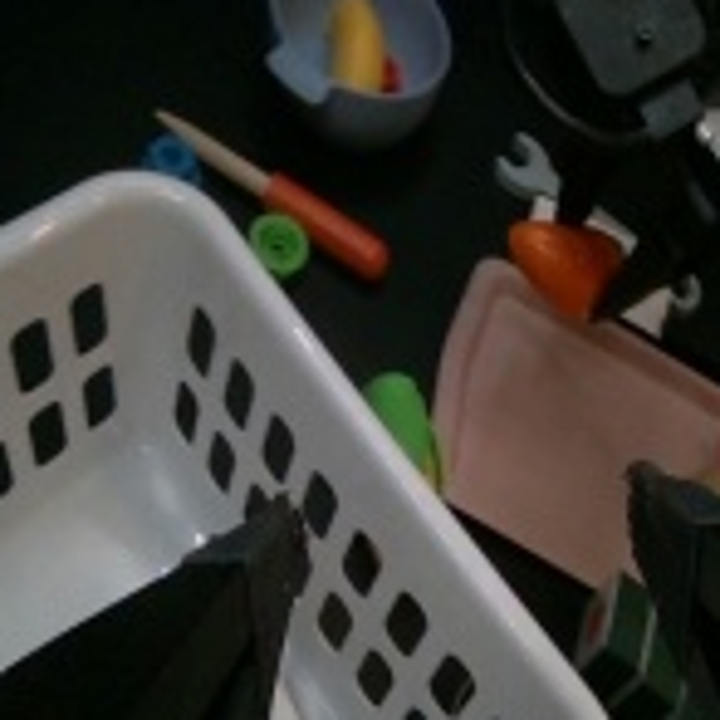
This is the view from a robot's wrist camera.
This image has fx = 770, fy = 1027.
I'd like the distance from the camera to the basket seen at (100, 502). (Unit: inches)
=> around 14.4 in
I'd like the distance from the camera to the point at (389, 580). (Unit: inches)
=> around 11.7 in
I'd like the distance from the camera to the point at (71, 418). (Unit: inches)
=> around 13.6 in
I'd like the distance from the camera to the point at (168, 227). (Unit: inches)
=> around 12.5 in
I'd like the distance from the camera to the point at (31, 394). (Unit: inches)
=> around 12.7 in
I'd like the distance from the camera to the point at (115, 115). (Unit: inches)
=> around 19.1 in
